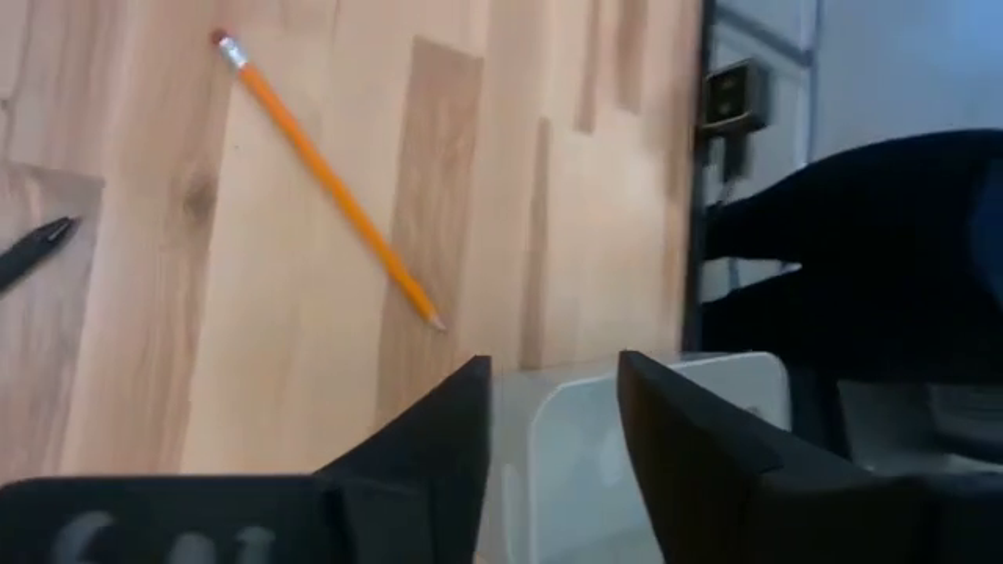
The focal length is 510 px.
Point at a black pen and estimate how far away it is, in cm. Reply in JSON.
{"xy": [39, 243], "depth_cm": 21.0}
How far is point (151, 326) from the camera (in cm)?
23.2
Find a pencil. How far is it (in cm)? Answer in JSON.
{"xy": [253, 79], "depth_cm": 25.1}
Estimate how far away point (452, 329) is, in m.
0.305
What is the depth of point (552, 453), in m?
0.338
